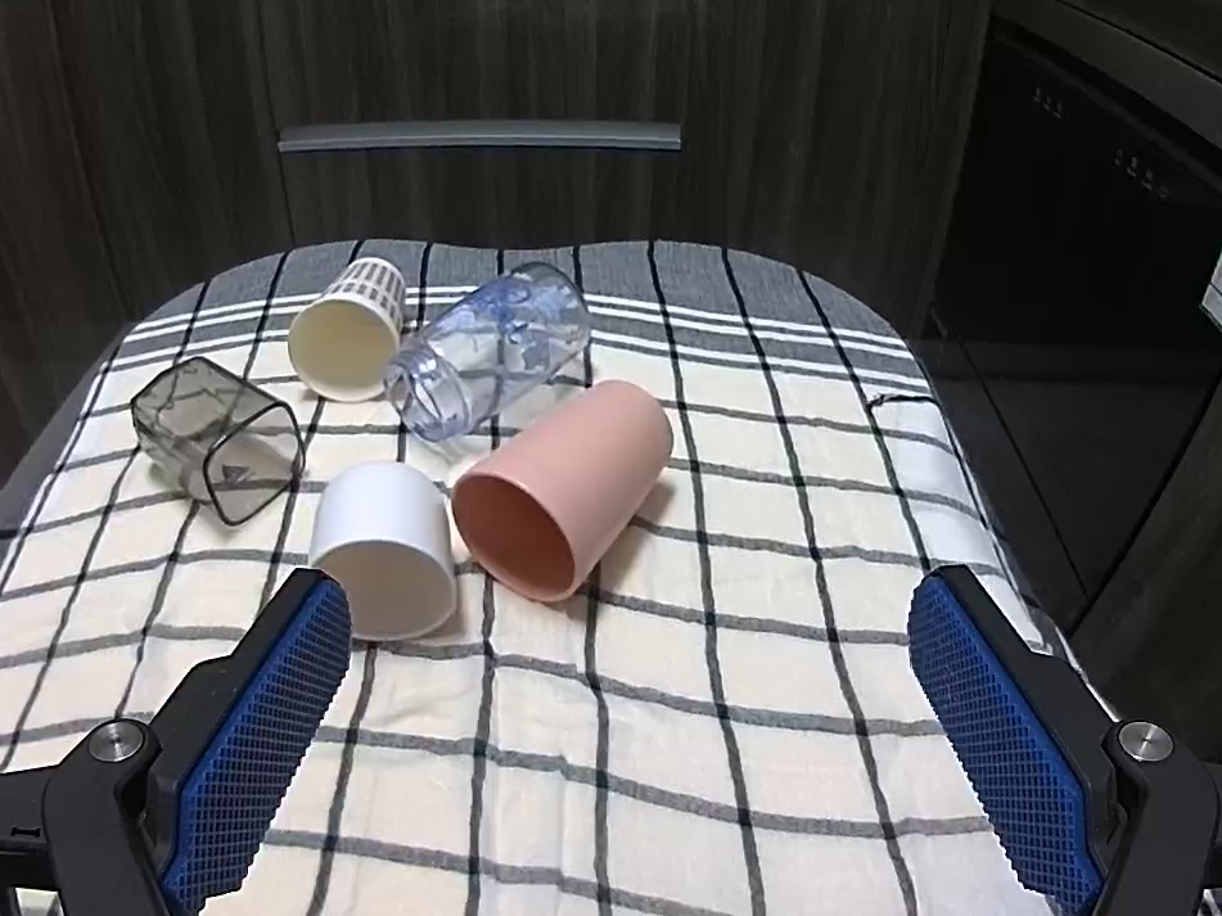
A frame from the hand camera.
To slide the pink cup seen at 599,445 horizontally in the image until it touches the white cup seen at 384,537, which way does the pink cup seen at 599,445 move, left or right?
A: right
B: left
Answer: B
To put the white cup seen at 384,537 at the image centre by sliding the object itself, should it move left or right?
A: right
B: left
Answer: A
